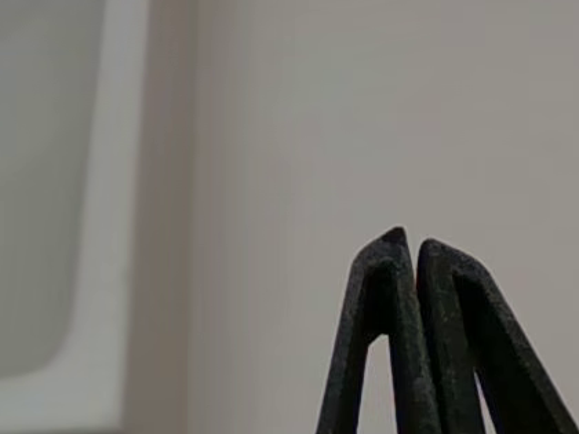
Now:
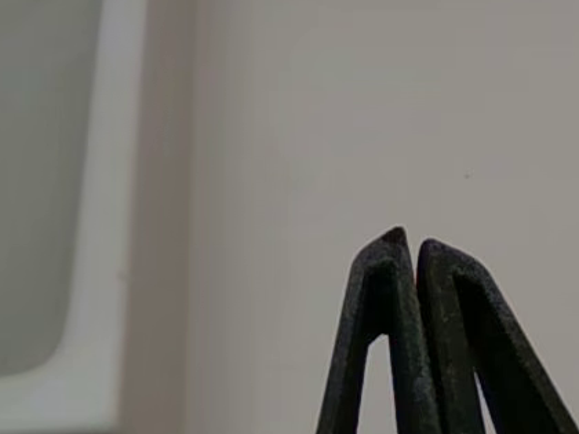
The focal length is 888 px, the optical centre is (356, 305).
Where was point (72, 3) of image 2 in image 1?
[73, 5]
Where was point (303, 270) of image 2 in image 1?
[304, 271]
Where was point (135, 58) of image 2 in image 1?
[137, 60]
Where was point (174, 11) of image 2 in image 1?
[175, 13]
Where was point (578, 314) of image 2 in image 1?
[577, 315]
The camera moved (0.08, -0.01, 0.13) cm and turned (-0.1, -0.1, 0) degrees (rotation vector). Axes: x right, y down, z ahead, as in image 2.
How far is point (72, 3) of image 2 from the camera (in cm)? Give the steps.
Match in image 1: (73, 5)
Lens distortion: small
Corrected for the turn = (73, 5) rotated by (0.1, 0.1, 0) degrees = (75, 3)
Parallax in x = 75 - 72 = 3 px, too small to triangulate
Estimated depth ≈ 35.8 cm
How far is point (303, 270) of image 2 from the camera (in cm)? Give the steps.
Match in image 1: (304, 271)
Lens distortion: small
Corrected for the turn = (304, 271) rotated by (0.1, 0.1, 0) degrees = (306, 269)
Parallax in x = 306 - 303 = 3 px, too small to triangulate
Estimated depth ≈ 28.6 cm
